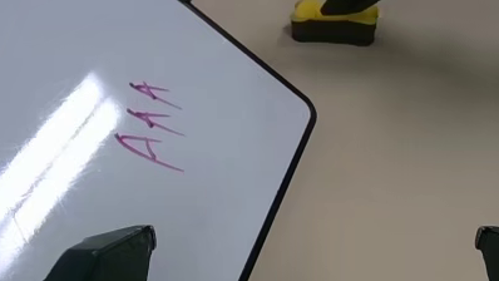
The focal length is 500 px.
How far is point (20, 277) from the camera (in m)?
0.18
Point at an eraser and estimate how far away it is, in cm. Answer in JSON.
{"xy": [356, 28], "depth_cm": 37.4}
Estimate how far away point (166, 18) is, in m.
0.28
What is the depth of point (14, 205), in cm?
19.4
